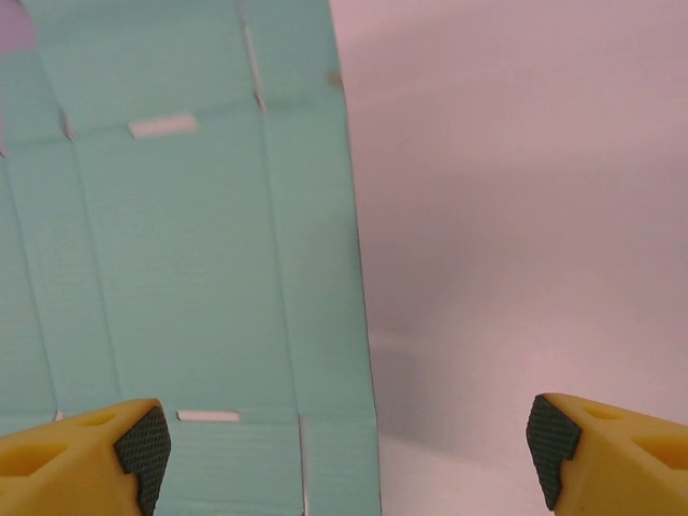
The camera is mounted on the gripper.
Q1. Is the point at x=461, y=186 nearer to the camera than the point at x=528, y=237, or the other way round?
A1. Closer: the point at x=528, y=237

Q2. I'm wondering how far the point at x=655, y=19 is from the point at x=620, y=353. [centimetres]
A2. My estimate is 20.1 centimetres.

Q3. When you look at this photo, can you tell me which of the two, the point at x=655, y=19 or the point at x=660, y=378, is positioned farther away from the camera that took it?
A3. The point at x=655, y=19 is farther.

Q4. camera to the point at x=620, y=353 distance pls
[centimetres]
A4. It's about 20.3 centimetres away.

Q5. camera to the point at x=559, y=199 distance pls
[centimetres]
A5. It's 24.8 centimetres away.

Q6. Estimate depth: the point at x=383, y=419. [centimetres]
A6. Estimated at 26.4 centimetres.

